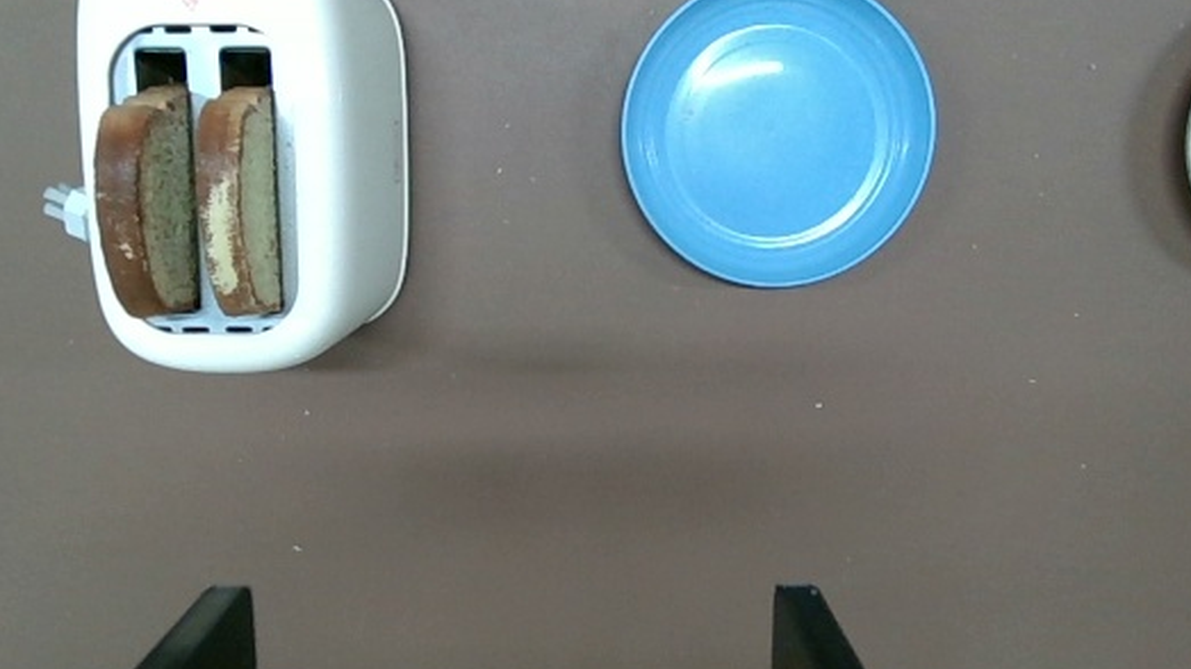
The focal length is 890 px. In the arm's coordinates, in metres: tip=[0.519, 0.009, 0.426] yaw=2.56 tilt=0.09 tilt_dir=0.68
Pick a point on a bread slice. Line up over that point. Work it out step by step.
Bread slice: pixel (142, 146)
Spot straight below the gripper: (573, 256)
Gap right in the image ≈ -0.180 m
Gap up in the image ≈ 0.080 m
Image right, in the arm's axes = (cos(yaw), sin(yaw)) = (cos(2.56), sin(2.56)) = (-0.836, 0.549)
Image up, in the arm's axes = (-sin(yaw), cos(yaw)) = (-0.549, -0.836)
Move = gap right · image right + gap up · image up = -0.180 · (-0.836, 0.549) + 0.080 · (-0.549, -0.836) = (0.107, -0.166) m
Goal = tip + move = (0.519, 0.009) + (0.107, -0.166) = (0.626, -0.157) m
Length of the move = √(0.107² + (-0.166)²) = 0.197 m
Lined up before the move (within 0.02 m)? 0.197 ≥ 0.02, so no
